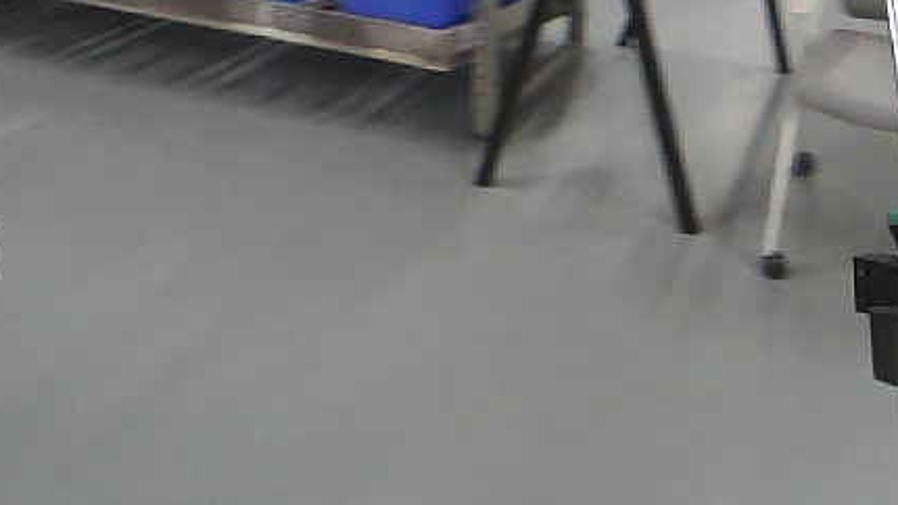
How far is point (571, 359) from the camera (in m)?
2.01
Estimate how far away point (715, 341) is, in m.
2.07
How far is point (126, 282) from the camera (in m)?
2.26
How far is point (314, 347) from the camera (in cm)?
207.8
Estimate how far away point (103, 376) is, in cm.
198.8
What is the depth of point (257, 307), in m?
2.10
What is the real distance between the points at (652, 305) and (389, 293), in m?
0.57
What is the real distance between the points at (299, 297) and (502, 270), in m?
0.44
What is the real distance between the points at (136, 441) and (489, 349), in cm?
66.3
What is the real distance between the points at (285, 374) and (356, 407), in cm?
18.1
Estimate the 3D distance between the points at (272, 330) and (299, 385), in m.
0.21
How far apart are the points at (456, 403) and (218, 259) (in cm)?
73.7
